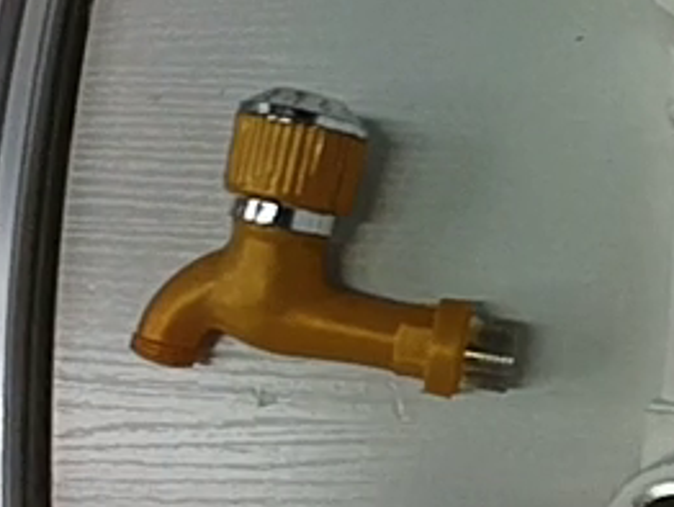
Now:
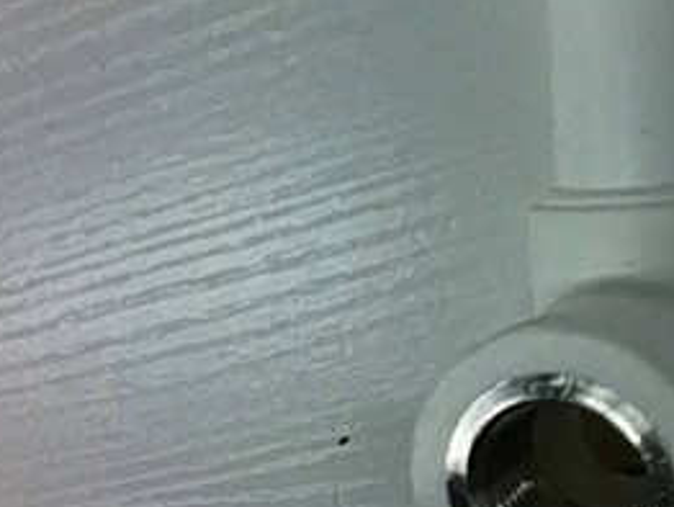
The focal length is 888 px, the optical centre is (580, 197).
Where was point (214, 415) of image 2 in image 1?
out of view
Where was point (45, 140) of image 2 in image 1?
out of view
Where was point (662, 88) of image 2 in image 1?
out of view
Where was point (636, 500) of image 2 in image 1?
on the gripper
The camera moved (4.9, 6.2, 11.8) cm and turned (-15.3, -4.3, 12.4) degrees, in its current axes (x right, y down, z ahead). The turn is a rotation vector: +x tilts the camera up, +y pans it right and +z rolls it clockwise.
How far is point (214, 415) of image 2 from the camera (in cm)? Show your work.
Same point in image 1: out of view, so can't triangulate
Depth ≈ 14.7 cm
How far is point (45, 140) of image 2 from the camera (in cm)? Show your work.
Same point in image 1: out of view, so can't triangulate
Depth ≈ 14.3 cm
